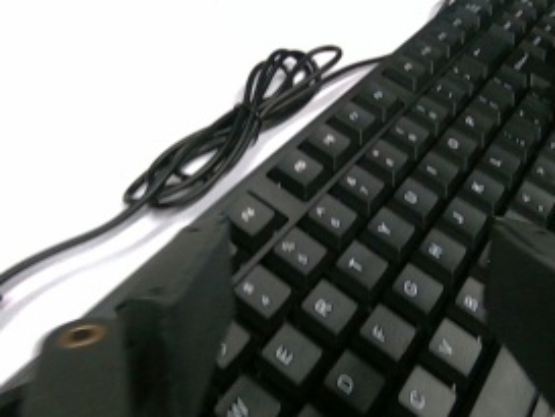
By what amount is the spot at x=139, y=194 deeper than the spot at x=222, y=295?
a: 18.8 centimetres
b: 4.4 centimetres
c: 9.1 centimetres
d: 2.1 centimetres
c
By what amount is the spot at x=419, y=51 deeper than the spot at x=53, y=413?
a: 26.3 centimetres
b: 41.6 centimetres
c: 16.6 centimetres
c
By what amount is the spot at x=393, y=62 deeper than the spot at x=346, y=375?
a: 9.2 centimetres
b: 16.8 centimetres
a
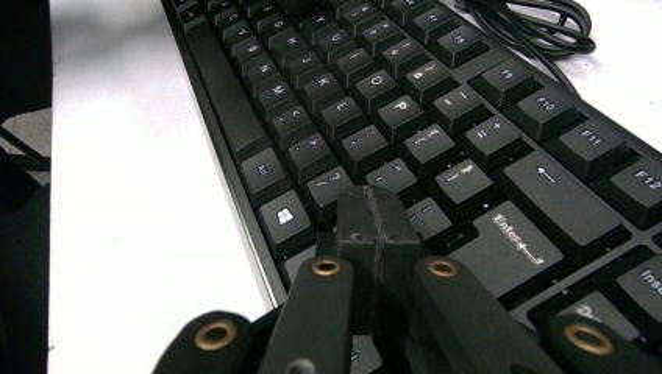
By what amount is the spot at x=634, y=17 deeper than the spot at x=416, y=237?
a: 6.2 centimetres
b: 8.8 centimetres
b
